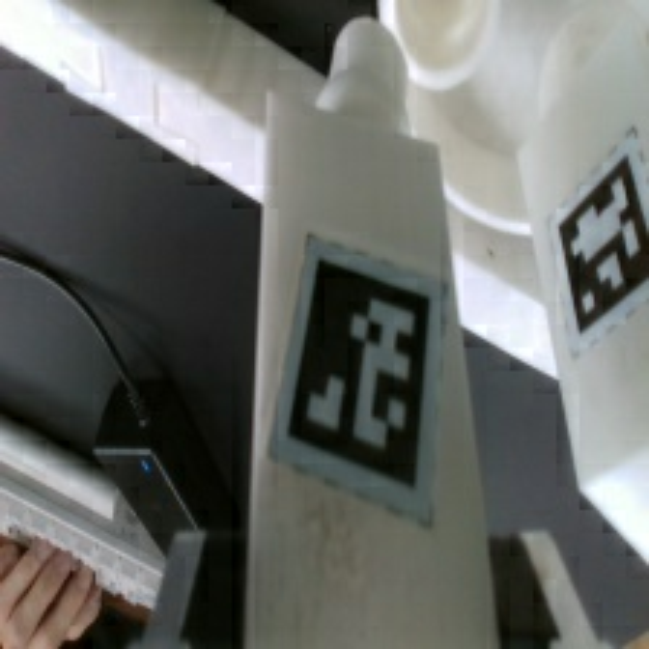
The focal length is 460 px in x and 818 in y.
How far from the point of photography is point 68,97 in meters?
0.214

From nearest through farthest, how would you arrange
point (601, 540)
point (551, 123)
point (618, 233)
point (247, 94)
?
point (618, 233) < point (551, 123) < point (247, 94) < point (601, 540)

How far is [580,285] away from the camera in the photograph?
115 millimetres

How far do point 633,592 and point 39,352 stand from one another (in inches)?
16.54

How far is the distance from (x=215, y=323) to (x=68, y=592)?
278 mm

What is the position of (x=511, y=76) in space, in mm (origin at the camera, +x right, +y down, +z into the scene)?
(62, -46, 156)

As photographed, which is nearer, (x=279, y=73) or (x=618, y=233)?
(x=618, y=233)

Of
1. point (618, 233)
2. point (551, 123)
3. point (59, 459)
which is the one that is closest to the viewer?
point (618, 233)

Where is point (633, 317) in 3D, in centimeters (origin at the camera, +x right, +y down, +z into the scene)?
(6.8, 0.0, 10.2)

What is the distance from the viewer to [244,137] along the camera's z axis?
162mm

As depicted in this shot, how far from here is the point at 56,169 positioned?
0.238 meters

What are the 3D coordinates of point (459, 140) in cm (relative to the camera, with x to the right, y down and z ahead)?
(4.6, -3.5, 16.0)

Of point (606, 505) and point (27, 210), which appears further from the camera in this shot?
point (27, 210)

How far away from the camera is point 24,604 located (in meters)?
0.406

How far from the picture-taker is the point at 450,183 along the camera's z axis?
158 millimetres

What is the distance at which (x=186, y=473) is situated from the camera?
0.317 m

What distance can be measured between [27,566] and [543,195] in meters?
0.461

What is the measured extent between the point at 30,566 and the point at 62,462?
80 mm

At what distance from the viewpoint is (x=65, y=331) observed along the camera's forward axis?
0.308 meters

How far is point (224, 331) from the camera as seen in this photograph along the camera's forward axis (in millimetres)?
271

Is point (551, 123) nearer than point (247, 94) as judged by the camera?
Yes

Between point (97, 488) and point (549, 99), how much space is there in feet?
1.253

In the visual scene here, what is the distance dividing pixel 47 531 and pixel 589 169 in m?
0.433
